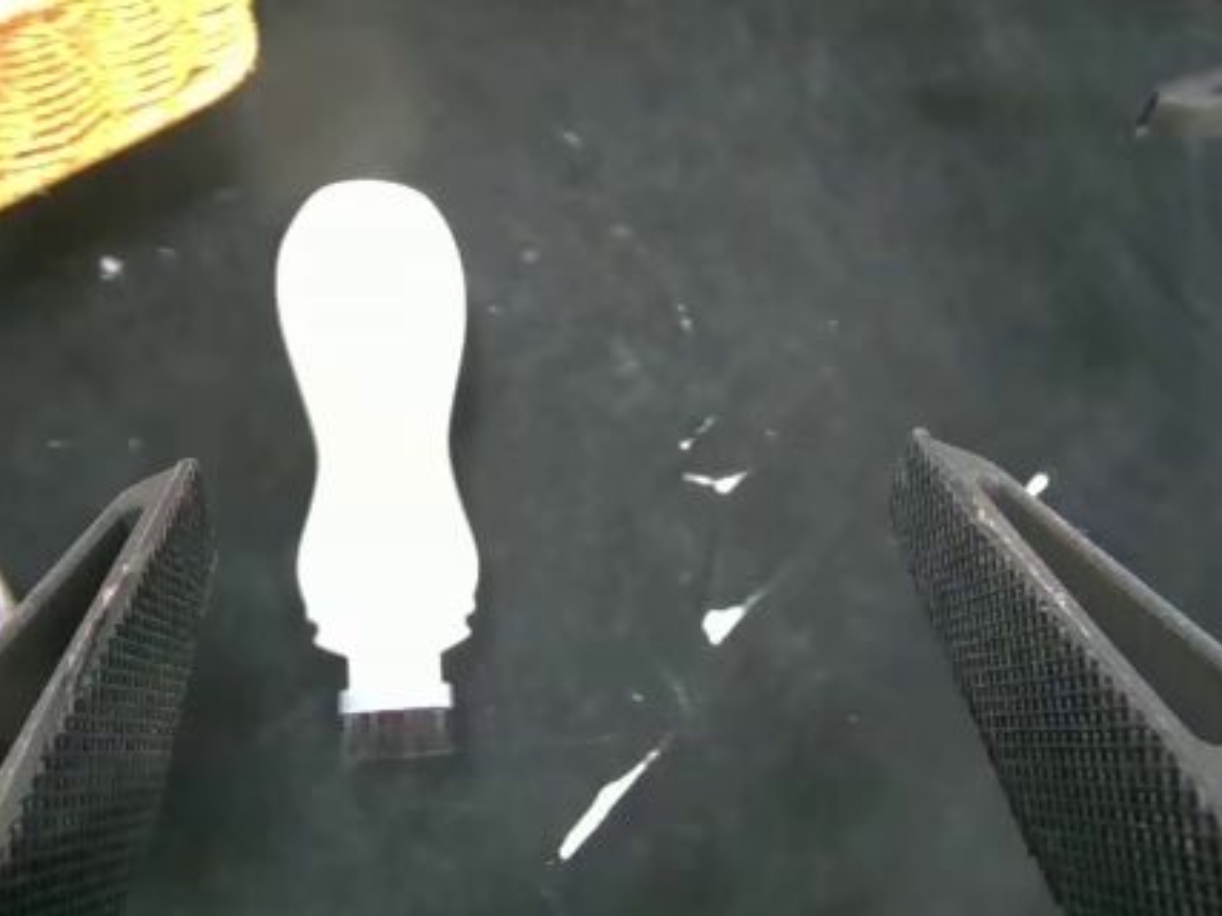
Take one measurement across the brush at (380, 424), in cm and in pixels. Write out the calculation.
Actual span ≈ 14.9 cm
Endpoints: (362, 180), (406, 756)
Span in pixels = √((406 - 362)² + (756 - 180)²) = 578 px
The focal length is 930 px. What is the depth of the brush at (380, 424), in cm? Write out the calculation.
Distance = focal length × actual span / span in pixels = 930 × 14.9 / 578 = 24.0 cm
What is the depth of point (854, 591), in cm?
28.6
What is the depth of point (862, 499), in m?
0.297
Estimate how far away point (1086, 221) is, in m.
0.375
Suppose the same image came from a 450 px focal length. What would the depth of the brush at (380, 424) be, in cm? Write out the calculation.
Distance = focal length × actual span / span in pixels = 450 × 14.9 / 578 = 11.6 cm
